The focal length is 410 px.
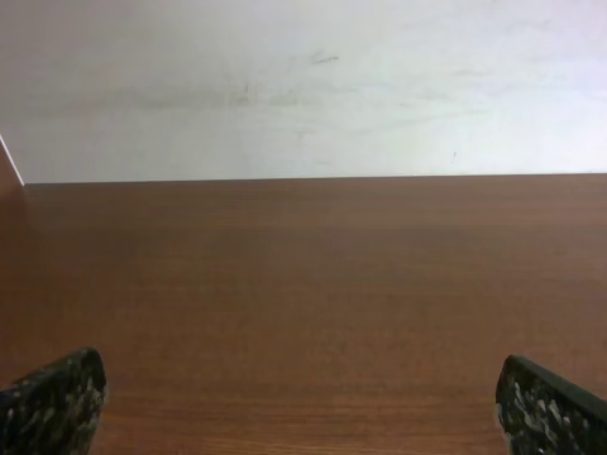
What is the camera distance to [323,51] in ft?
1.788

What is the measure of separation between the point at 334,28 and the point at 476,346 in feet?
1.378

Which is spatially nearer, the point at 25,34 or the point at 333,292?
the point at 333,292

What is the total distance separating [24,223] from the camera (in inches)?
22.57

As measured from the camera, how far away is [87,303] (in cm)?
40.8

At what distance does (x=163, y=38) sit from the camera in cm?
55.9

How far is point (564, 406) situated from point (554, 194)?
548 mm

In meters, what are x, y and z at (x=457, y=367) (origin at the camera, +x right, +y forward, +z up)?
(0.116, 0.307, -0.106)

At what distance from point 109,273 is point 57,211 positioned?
0.218 meters

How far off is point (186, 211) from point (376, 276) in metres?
0.290

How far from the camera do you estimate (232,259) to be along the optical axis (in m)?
0.457

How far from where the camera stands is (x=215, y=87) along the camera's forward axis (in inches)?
23.04

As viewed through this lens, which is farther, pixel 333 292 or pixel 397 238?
pixel 397 238

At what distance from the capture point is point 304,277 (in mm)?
419

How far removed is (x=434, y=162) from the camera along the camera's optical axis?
0.605m

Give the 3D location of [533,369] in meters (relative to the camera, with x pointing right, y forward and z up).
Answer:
(0.048, 0.084, -0.030)

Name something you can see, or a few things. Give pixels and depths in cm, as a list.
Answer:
- white wall (347, 89): 56.6 cm

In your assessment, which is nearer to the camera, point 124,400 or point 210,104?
point 124,400
